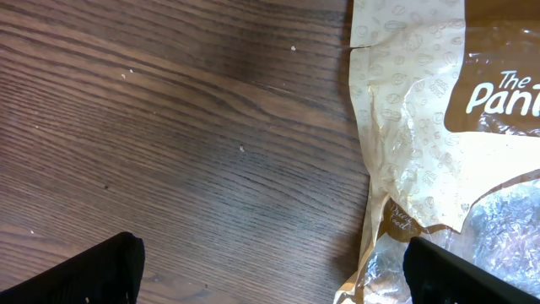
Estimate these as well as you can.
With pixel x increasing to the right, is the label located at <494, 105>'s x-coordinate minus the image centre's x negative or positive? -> positive
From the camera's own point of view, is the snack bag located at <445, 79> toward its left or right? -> right
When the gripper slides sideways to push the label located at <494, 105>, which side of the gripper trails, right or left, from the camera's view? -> left
